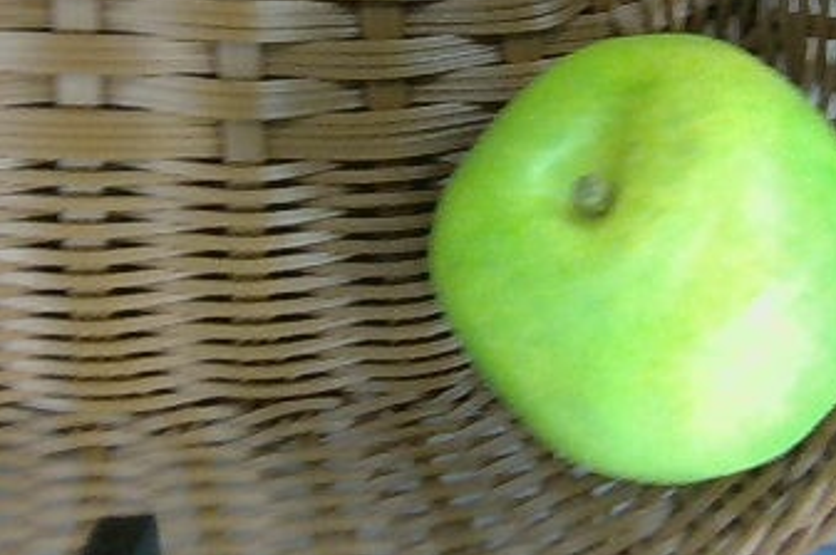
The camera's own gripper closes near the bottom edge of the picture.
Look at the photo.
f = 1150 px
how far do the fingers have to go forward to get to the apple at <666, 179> 49 mm
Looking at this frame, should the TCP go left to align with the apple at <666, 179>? no
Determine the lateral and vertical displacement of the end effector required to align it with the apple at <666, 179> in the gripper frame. 32 mm right, then 42 mm up
